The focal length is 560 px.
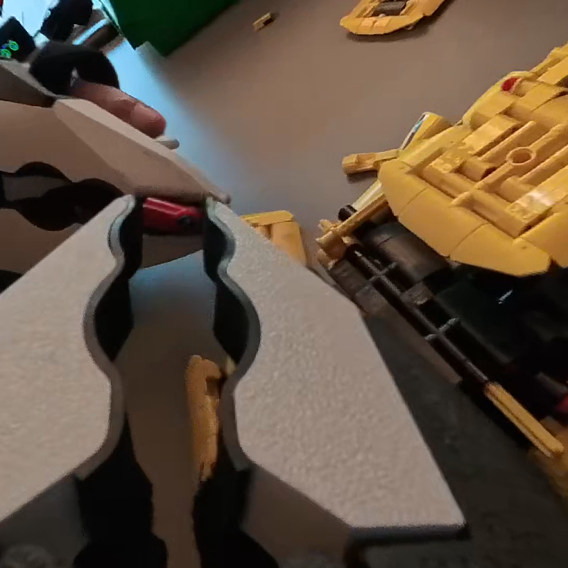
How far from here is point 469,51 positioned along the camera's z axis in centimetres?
33.6

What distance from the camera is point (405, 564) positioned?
0.065 m

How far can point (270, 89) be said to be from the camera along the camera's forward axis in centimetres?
41.5

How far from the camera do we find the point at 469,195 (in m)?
0.175

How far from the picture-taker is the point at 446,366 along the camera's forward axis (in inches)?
6.78

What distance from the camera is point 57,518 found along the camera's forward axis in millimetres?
64

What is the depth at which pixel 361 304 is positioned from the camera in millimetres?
199

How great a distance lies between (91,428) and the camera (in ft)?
0.237

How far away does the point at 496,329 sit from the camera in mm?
177
